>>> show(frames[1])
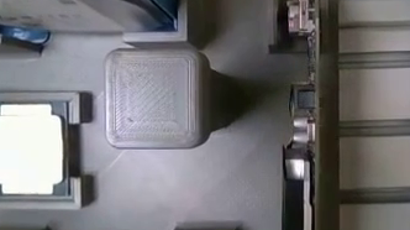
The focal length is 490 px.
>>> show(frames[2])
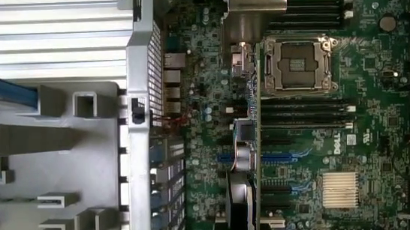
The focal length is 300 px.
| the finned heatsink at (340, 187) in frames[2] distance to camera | 15 inches. |
